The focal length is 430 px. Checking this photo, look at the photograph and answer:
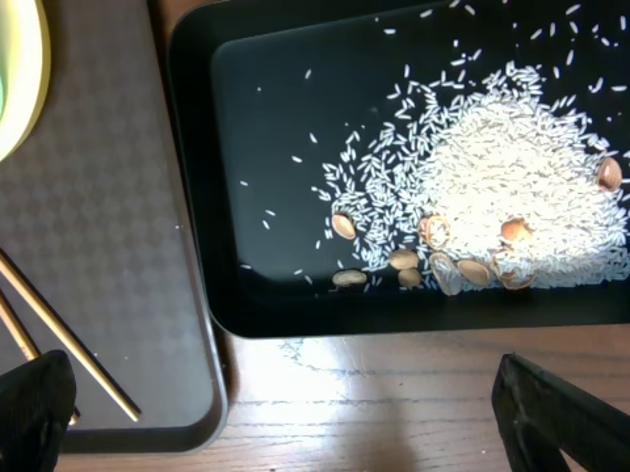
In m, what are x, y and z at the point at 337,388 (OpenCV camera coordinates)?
(0.015, 0.107, 0.299)

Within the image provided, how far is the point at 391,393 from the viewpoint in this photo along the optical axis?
0.973ft

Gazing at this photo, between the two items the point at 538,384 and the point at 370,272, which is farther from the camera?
the point at 370,272

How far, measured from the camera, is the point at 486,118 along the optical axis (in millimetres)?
250

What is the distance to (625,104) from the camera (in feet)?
0.798

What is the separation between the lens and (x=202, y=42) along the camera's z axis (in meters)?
0.244

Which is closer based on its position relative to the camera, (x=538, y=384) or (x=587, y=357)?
(x=538, y=384)

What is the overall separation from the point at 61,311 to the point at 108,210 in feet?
0.302

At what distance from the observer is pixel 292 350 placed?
0.973 ft

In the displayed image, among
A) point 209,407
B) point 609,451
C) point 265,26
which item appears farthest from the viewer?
point 209,407

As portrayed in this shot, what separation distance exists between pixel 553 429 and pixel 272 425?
0.264m

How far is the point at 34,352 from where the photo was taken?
0.315 m

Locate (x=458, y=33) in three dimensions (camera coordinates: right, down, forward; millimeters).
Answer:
(79, -113, 242)

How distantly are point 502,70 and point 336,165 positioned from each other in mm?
105

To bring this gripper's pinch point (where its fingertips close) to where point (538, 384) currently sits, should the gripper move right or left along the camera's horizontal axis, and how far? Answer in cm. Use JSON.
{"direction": "right", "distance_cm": 5.1}

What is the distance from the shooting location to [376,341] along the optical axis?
0.289 meters

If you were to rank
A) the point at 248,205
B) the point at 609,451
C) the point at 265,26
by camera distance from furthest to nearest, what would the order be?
the point at 248,205 → the point at 265,26 → the point at 609,451

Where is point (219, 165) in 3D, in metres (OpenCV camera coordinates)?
(-0.061, -0.045, 0.269)

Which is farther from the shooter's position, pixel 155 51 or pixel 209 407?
pixel 209 407

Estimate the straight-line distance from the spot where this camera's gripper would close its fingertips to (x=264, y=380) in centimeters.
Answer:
22.2

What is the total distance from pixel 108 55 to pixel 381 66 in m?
0.173

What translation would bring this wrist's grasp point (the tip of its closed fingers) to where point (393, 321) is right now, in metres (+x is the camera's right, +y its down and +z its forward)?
(0.054, 0.016, 0.160)

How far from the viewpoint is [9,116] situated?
0.890 ft

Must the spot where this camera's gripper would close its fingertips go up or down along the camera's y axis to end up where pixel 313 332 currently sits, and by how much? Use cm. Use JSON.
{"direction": "down", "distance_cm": 2.3}

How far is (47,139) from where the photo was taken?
0.916 ft

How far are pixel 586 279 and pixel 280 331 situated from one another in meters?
0.183

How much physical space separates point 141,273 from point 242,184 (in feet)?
0.327
